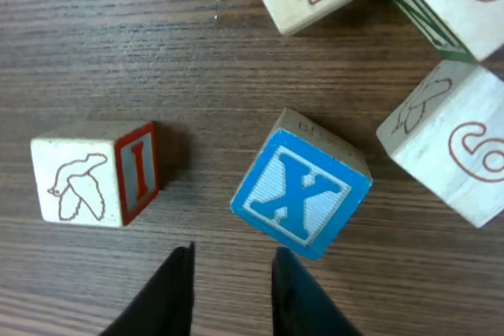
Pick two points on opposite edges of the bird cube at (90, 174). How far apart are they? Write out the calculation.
Physical size ~ 4.1 cm
Edges: (36, 179), (158, 170)
Size in pixels = sqrt((158 - 36)**2 + (179 - 170)**2) = 122 px
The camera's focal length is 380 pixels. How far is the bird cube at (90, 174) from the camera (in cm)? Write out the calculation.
Distance from the camera = focal length * physical size / size in pixels = 380 * 4.1 / 122 = 12.8 cm
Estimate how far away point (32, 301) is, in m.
0.177
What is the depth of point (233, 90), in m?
0.134
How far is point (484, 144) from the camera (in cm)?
9.1
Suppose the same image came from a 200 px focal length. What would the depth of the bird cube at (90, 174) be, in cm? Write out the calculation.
Distance from the camera = focal length * physical size / size in pixels = 200 * 4.1 / 122 = 6.7 cm
